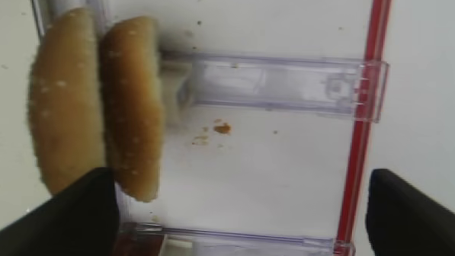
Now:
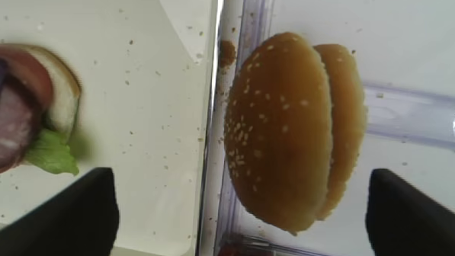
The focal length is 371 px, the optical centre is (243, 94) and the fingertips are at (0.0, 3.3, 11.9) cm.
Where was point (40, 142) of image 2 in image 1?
out of view
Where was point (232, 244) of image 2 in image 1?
[125, 233]
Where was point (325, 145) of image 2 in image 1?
[91, 127]
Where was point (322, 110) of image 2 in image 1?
[83, 90]
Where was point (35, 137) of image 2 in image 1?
out of view
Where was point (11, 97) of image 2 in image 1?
out of view
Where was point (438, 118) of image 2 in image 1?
[296, 83]
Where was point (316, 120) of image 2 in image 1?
[78, 101]
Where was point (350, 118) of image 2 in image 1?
[143, 94]
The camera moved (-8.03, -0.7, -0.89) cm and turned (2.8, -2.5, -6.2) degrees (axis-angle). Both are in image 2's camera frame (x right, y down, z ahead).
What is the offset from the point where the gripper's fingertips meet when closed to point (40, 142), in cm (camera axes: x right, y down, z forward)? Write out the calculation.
In image 1: out of view, so can't triangulate
Estimated depth ≈ 25.4 cm
Right of the camera ≈ -13.7 cm
Down from the camera ≈ 3.3 cm
Offset = (right, down, depth) - fingertips = (-13.7, 3.3, 25.4) - (0.0, 3.3, 11.9) = (-13.7, 0.0, 13.5) cm
Would the fingertips close on that exact spot? no
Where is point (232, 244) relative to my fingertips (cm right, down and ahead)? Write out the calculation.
In image 1: (125, 233)
Lens distortion: small
Corrected for the turn = (125, 233) rotated by (-2.8, 2.5, 6.2) degrees = (125, 239)
Parallax in x = 125 - 232 = -107 px
Pixels from centre = 125 - 243 = -118 px
Depth = (focal length * move right - pixels from centre * move ahead) / parallax = (371 * (-8.03) - (-118) * (-0.89)) / (-107) = (-2979.13 - 105.02) / (-107) = -3084.15 / (-107) = 28.8 cm
Right of the camera ≈ -0.8 cm
Down from the camera ≈ 11.5 cm
Offset = (right, down, depth) - fingertips = (-0.8, 11.5, 28.8) - (0.0, 3.3, 11.9) = (-0.8, 8.2, 16.9) cm
Would the fingertips close on that exact spot? no
